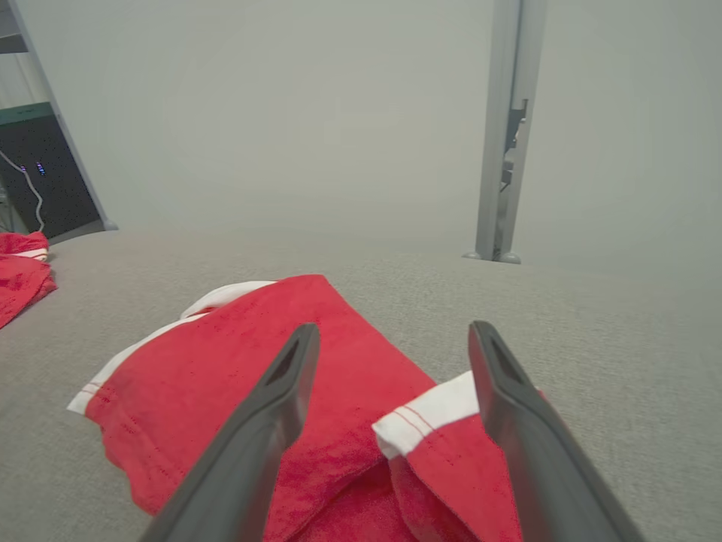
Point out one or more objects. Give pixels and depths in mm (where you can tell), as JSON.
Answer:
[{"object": "garment", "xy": [224, 376], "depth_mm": 203}, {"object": "white band", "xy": [434, 413]}]

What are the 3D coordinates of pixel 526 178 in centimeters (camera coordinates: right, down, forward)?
(28.3, -16.0, 63.0)

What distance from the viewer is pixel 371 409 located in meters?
0.169

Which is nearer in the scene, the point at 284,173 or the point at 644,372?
the point at 644,372

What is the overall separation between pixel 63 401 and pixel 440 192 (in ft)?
1.985

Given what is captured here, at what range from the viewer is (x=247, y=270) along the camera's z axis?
0.420m

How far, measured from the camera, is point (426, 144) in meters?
0.659

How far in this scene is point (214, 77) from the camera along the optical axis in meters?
0.750

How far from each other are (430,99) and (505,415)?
638mm

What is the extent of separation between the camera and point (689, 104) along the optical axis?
0.493m

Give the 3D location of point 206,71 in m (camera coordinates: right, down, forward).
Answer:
(-0.293, -0.377, 0.751)

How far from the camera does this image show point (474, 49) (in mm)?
570

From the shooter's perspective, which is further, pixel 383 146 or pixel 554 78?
pixel 383 146

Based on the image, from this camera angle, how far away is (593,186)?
1.940 ft

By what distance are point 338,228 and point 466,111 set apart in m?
0.341

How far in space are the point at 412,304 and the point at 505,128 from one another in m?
0.431

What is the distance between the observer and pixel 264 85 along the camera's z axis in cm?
72.1

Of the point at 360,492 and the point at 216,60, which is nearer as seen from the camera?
the point at 360,492
